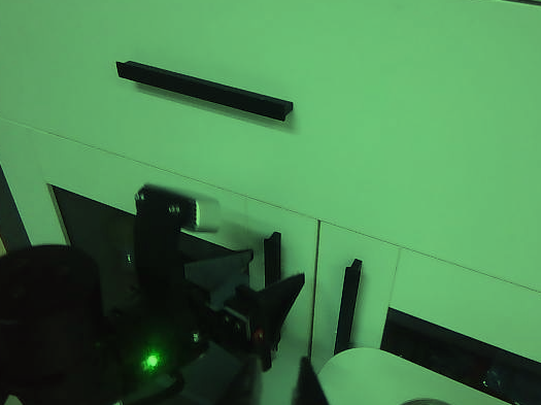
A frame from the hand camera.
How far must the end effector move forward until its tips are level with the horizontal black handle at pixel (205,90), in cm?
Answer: Approximately 27.2cm.
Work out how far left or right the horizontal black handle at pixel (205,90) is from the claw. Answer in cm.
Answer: Approximately 8.3cm left.
